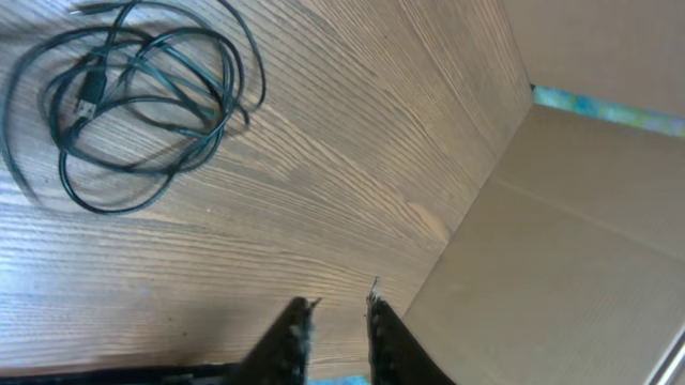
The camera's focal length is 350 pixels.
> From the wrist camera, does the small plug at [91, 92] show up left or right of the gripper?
left
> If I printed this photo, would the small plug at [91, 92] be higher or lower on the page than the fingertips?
higher
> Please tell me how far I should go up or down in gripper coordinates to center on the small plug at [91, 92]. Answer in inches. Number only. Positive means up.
0.8
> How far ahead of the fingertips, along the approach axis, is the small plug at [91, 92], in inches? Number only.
9.0
